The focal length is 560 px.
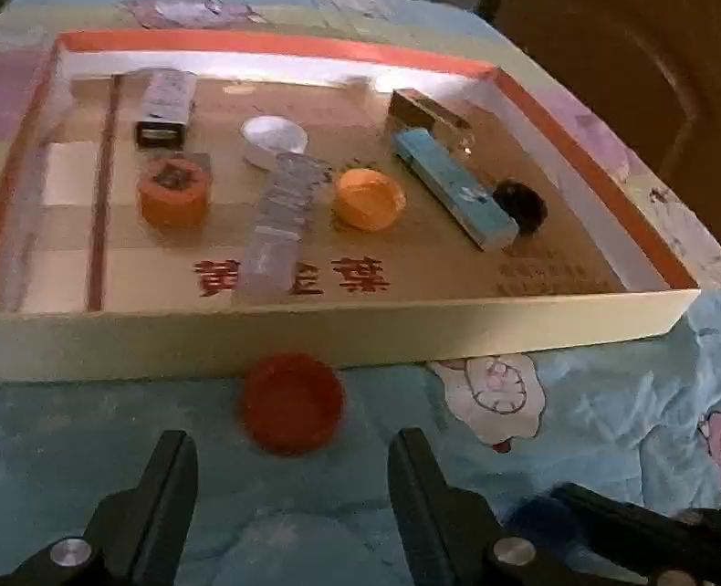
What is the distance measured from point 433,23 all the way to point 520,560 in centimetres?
59.7

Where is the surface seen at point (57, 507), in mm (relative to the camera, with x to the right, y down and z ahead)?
(-82, 60, 129)

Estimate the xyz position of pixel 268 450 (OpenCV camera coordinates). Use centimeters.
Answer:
(-2.7, 4.8, 16.4)

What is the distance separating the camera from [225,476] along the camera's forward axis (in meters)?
0.154

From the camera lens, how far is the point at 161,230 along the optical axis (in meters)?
0.217

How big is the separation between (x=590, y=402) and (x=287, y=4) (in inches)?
18.04

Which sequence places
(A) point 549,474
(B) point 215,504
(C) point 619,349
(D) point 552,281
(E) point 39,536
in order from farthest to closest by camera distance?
1. (D) point 552,281
2. (C) point 619,349
3. (A) point 549,474
4. (B) point 215,504
5. (E) point 39,536

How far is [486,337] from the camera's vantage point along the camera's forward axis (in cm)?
20.3

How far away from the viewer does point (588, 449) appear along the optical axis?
0.194 meters

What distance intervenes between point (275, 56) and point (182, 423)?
0.254 m

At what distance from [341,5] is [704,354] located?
18.45 inches

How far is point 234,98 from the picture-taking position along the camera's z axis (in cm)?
31.1

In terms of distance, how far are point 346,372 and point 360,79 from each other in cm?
23.8

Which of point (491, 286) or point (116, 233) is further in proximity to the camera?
point (491, 286)

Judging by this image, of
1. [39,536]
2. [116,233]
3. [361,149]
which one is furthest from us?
[361,149]

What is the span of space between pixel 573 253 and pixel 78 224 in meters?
0.242

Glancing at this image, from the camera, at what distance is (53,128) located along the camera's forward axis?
0.249 m

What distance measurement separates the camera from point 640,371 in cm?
23.0

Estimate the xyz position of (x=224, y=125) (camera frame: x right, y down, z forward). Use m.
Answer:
(-0.072, -0.090, 0.285)

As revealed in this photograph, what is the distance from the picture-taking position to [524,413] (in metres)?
0.200

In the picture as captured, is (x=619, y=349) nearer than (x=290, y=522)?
No

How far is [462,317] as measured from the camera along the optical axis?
189mm

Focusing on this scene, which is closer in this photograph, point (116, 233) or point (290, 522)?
point (290, 522)
